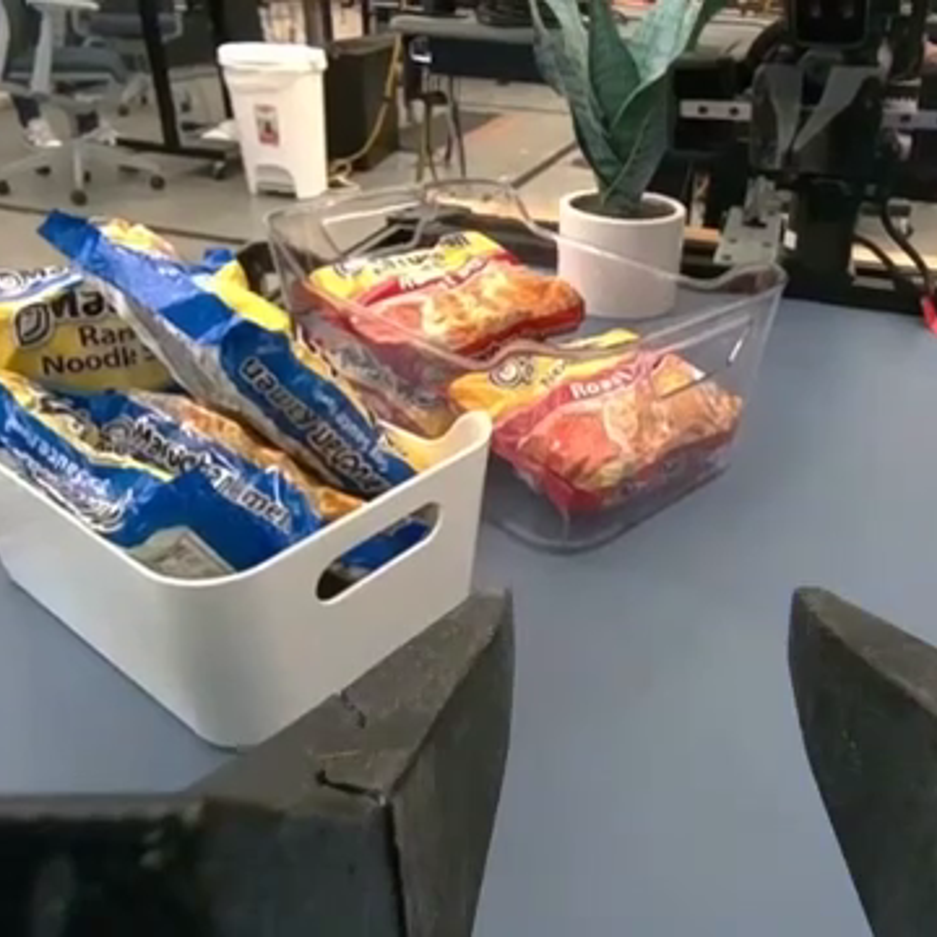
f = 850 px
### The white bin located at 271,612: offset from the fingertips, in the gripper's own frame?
left: 10.3 cm; down: 7.0 cm; forward: 12.7 cm

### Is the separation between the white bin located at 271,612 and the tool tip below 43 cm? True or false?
true

